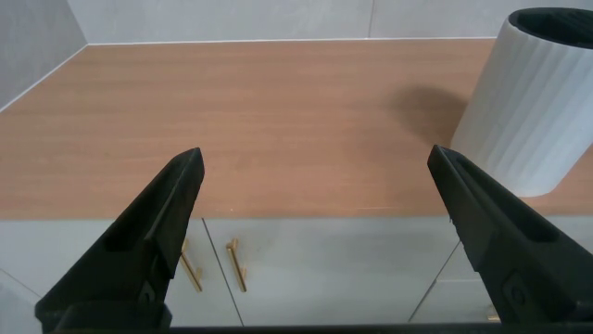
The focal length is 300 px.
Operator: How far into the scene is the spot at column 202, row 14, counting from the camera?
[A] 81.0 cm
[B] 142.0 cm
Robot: [A]
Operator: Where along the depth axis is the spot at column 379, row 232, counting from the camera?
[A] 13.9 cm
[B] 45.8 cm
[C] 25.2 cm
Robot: [B]
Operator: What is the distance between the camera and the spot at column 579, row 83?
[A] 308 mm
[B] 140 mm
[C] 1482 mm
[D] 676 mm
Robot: [A]
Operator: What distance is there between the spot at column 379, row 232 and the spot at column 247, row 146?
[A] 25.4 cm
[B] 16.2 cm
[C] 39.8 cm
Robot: [A]
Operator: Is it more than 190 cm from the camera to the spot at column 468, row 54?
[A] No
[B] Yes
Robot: [A]
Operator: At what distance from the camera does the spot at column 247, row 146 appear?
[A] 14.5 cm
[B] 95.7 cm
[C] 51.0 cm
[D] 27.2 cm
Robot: [C]
